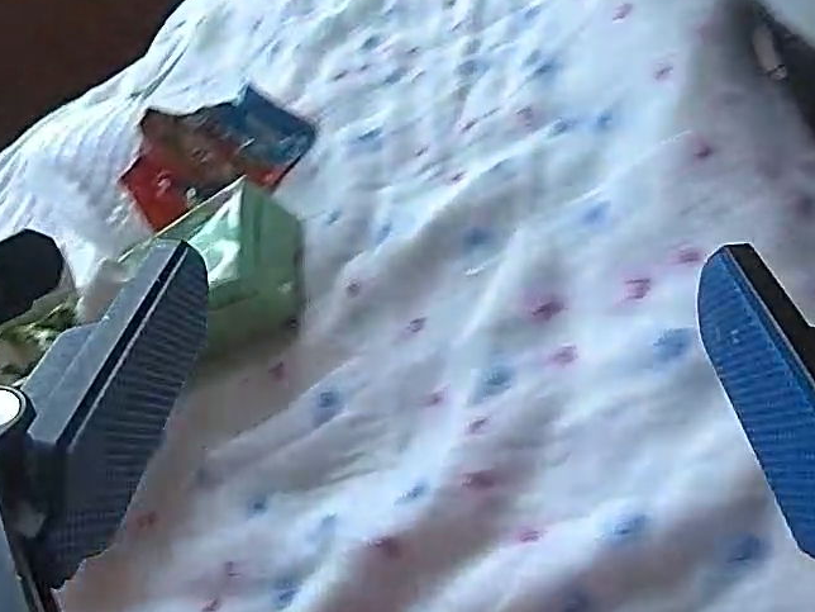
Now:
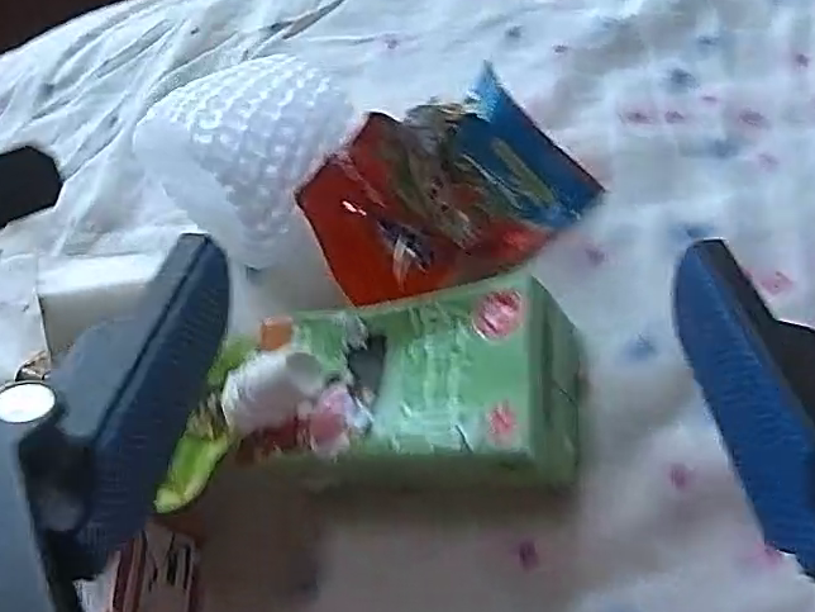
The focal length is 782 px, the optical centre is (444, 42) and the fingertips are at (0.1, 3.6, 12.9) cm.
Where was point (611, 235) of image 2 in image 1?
[322, 154]
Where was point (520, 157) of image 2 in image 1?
[264, 123]
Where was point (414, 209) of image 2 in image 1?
[188, 167]
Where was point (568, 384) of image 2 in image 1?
[290, 252]
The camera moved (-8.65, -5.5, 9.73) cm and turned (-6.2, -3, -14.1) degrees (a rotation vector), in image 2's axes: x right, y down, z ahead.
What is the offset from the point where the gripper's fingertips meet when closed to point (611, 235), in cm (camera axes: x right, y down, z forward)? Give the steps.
In image 1: (322, 154)
Lens distortion: small
Without the rotation = (322, 154) rotated by (6.2, 3, 14.1) degrees = (351, 41)
Disparity in x = 351 − 611 = -260 px
Pixels from centre = 351 − 444 = -93 px
Depth = (focal length × move right − pixels from centre × move ahead) / disparity = (782 × (-8.65) − (-93) × 9.73) / (-260) = (-6764.3 − (-904.89)) / (-260) = -5859.41 / (-260) = 22.5 cm
Right of the camera ≈ 5.0 cm
Down from the camera ≈ 5.8 cm
Offset = (right, down, depth) − fingertips = (5.0, 5.8, 22.5) − (0.1, 3.6, 12.9) = (4.9, 2.2, 9.6) cm
If I closed now, would that point be between the fingertips? no
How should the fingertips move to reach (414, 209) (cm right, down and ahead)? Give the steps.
In image 1: (188, 167)
Lens distortion: too large to triangulate
Estimated depth ≈ 22.2 cm
Right of the camera = (x − centre x) × depth / focal length = (414 − 444) × 22.2 / 782 = -0.9 cm
Down from the camera = (y − centre y) × depth / focal length = (209 − 42) × 22.2 / 782 = 4.7 cm
Offset = (right, down, depth) − fingertips = (-0.9, 4.7, 22.2) − (0.1, 3.6, 12.9) = (-1.0, 1.1, 9.3) cm
If I closed now, would that point be between the fingertips? no
